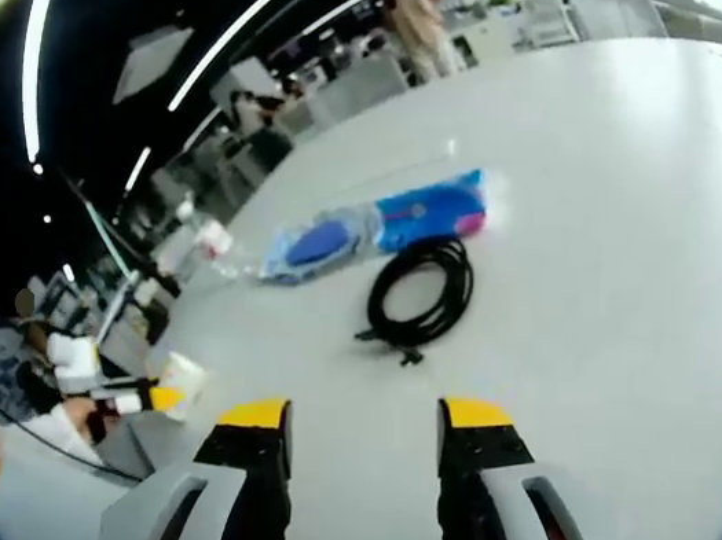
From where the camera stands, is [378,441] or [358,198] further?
[358,198]

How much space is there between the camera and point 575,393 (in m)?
0.132

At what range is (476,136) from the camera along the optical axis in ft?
1.327

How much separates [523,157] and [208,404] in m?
0.519

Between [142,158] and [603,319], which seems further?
[142,158]

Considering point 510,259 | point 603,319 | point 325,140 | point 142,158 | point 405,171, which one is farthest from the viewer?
point 142,158

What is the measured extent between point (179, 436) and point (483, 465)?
0.419 meters

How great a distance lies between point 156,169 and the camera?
12.460 ft

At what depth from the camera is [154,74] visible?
228.5cm

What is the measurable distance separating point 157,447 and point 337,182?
598mm

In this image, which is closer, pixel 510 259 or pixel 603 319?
pixel 603 319

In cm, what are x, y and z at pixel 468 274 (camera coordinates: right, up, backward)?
(9.0, -0.3, -23.4)

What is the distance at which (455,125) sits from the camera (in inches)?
18.55

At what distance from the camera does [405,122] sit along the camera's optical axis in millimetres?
623

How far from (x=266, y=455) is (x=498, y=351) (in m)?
0.172

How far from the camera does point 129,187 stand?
361.7 cm

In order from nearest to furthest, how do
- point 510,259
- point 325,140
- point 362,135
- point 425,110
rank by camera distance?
point 510,259 → point 425,110 → point 362,135 → point 325,140

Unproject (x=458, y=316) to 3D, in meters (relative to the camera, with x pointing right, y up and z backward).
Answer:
(0.075, -0.036, -0.215)

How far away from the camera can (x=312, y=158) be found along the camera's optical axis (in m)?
0.850

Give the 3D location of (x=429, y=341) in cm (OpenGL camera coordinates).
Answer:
(5.4, -5.6, -22.0)

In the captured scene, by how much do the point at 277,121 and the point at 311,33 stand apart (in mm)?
1463

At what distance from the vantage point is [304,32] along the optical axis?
2723 mm

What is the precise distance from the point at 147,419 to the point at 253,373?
32.3 centimetres
